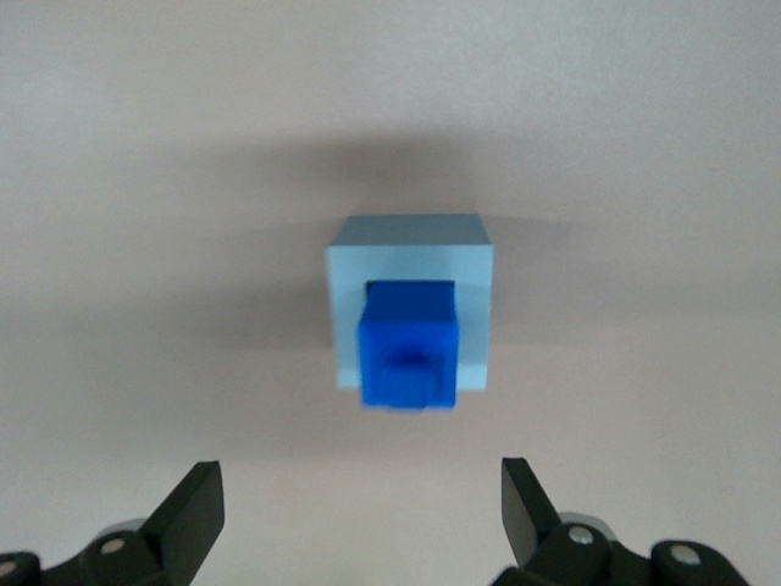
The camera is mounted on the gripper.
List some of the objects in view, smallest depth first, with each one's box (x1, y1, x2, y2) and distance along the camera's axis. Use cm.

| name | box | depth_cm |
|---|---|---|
| blue block | [358, 281, 459, 409] | 21.7 |
| light blue box | [327, 215, 493, 391] | 25.6 |

